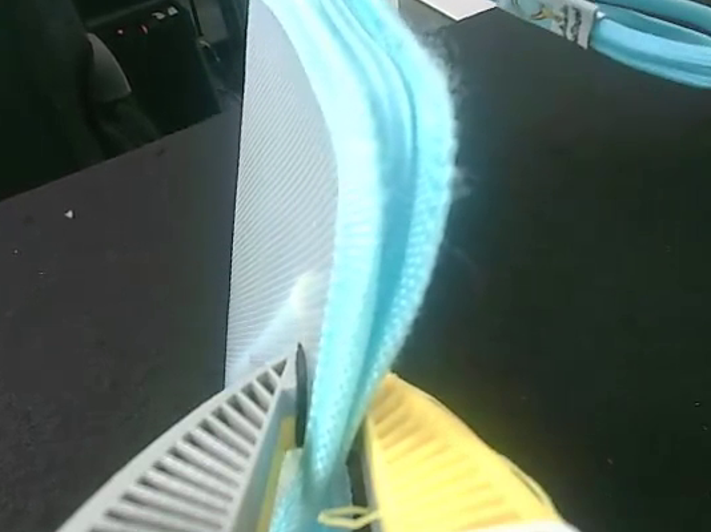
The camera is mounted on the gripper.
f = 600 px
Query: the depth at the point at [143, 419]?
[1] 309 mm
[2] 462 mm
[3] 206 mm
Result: 1
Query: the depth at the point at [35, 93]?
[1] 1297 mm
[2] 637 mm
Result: 2
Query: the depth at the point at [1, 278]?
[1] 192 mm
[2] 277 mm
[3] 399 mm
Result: 3
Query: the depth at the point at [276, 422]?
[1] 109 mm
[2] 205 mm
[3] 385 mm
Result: 1
